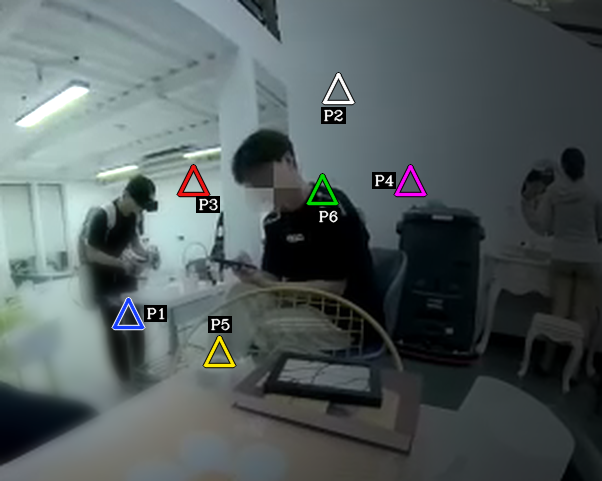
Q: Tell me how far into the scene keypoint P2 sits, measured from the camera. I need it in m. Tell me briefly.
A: Roughly 3.18 meters from the viewpoint.
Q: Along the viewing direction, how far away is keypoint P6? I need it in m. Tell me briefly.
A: Close to 1.29 meters.
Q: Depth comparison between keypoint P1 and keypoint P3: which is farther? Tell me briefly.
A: My answer is keypoint P3.
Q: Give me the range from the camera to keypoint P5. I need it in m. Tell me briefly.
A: About 1.06 meters from the camera.
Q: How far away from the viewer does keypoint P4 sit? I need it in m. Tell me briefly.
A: 3.01 meters from the camera.
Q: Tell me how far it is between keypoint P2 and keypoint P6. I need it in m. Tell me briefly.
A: Around 2.26 meters, point to point.
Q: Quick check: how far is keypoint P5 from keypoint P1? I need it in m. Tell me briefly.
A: Somewhere around 1.27 meters.
